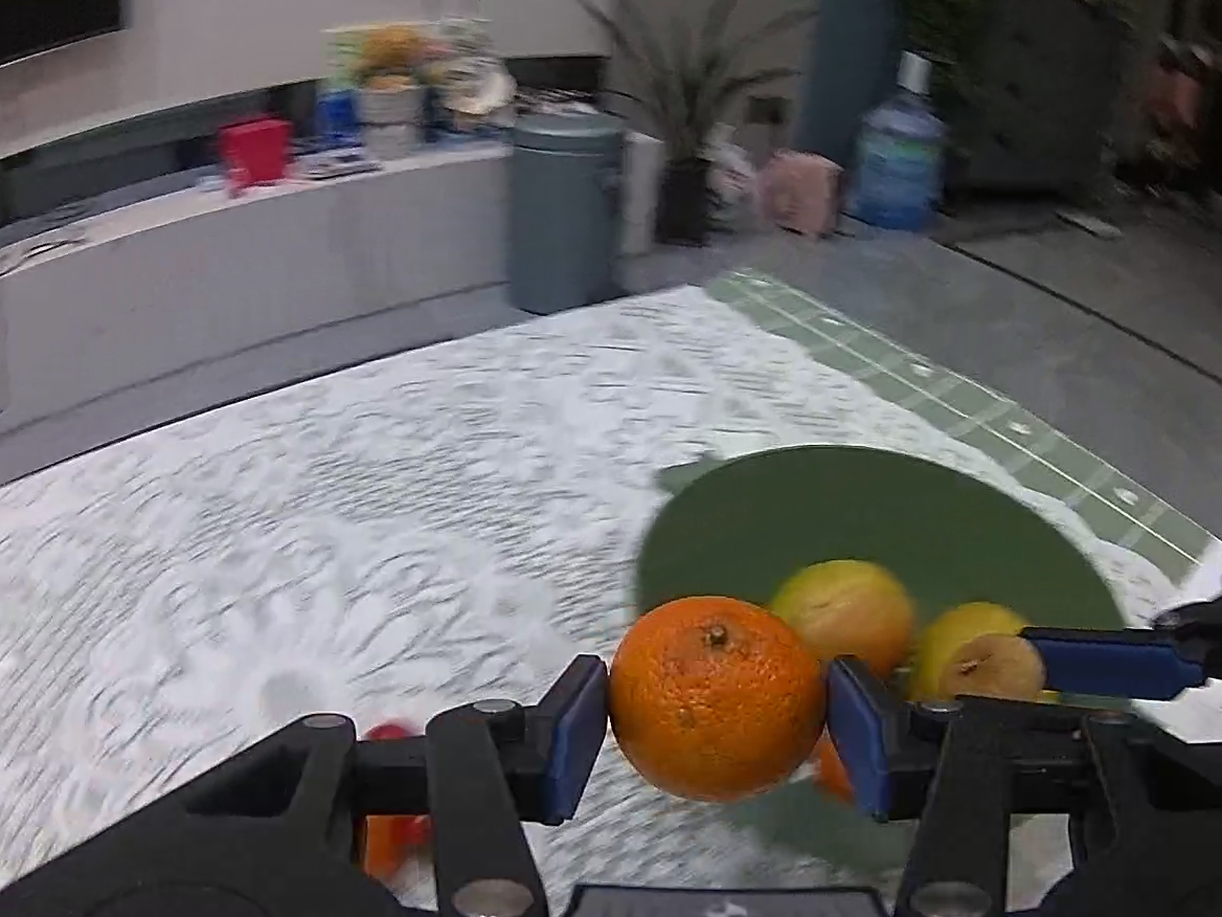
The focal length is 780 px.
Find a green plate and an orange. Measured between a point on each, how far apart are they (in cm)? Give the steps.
Green plate: pixel (889, 512), depth ≈ 36.4 cm
Orange: pixel (717, 695), depth ≈ 13.7 cm
Gap in the image plane ≈ 8.4 cm
Depth gap = 36.4 − 13.7 = 22.7 cm
Distance = √(gap in the image plane² + depth gap²) = √(8.4² + 22.7²) = 24.2 cm
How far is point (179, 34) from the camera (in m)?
1.09
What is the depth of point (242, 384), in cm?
127.5
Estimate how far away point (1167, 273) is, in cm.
263.1
